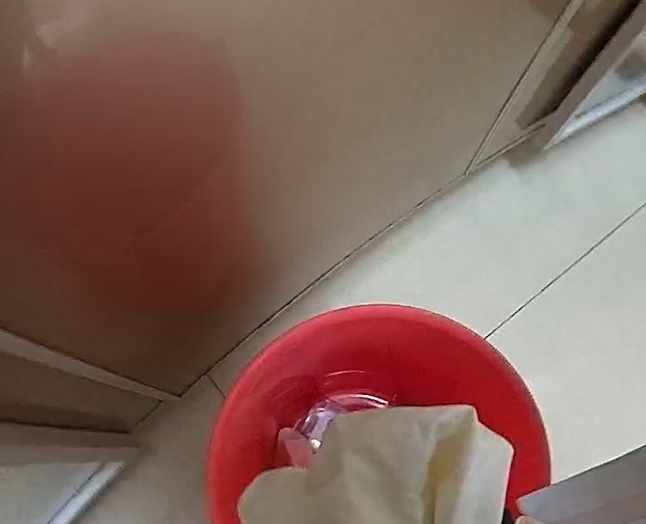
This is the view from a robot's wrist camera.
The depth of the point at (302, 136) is 25cm.
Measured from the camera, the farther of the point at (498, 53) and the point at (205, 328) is the point at (205, 328).
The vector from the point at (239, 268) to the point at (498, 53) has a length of 21cm.
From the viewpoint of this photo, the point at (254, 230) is 30cm away.
